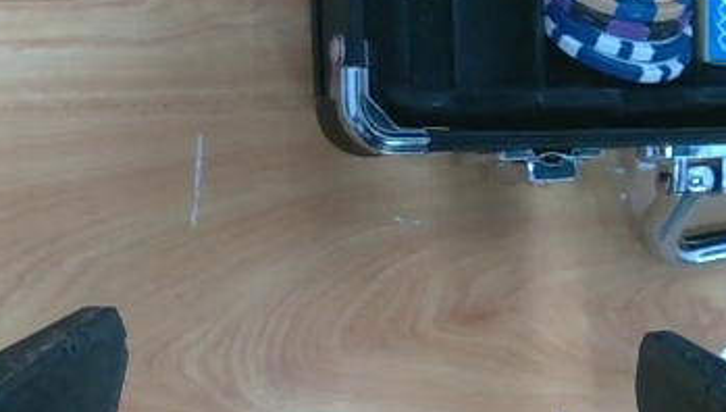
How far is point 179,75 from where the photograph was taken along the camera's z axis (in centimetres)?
21.8

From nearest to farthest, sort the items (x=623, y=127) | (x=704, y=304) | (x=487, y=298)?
1. (x=623, y=127)
2. (x=487, y=298)
3. (x=704, y=304)

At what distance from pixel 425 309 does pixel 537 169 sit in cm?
5.3

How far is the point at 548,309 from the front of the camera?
0.254m

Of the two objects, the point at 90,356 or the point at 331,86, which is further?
the point at 331,86

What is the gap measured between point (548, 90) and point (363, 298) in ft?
0.238

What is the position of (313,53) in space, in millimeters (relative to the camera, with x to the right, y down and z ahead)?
(-13, -38, 229)

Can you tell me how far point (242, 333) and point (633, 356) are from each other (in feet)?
0.385

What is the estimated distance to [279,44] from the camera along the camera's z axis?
226mm

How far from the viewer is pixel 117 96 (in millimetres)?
214

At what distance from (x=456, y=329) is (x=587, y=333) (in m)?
0.042

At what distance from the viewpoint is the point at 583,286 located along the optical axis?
257 mm

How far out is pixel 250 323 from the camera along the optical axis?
0.226 metres

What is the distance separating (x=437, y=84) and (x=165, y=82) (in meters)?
0.068

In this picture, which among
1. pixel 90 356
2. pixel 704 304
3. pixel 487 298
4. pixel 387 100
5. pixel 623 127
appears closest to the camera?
pixel 90 356

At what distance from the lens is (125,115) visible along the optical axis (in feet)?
0.703

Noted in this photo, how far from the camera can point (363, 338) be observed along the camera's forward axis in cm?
23.6

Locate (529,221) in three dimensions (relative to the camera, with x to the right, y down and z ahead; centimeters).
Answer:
(4.7, 0.4, 25.1)

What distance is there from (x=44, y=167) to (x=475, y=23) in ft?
0.365

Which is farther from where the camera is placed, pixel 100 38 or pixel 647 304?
pixel 647 304

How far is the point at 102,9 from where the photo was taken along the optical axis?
0.212 meters

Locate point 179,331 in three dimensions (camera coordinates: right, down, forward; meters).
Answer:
(-0.045, 0.031, 0.220)
